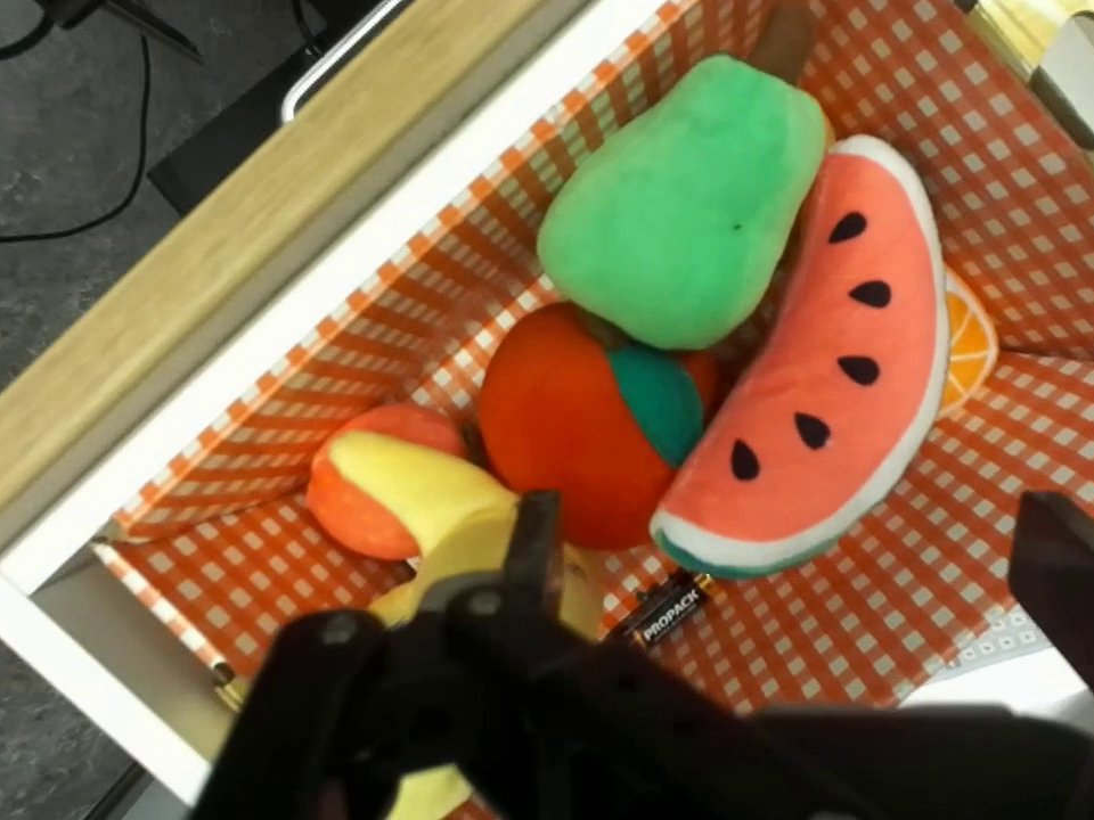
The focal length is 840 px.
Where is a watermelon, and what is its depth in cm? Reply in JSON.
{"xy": [818, 363], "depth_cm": 22.4}
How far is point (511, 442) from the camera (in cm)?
24.7
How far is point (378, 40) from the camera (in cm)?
17.9
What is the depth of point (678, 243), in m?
0.212
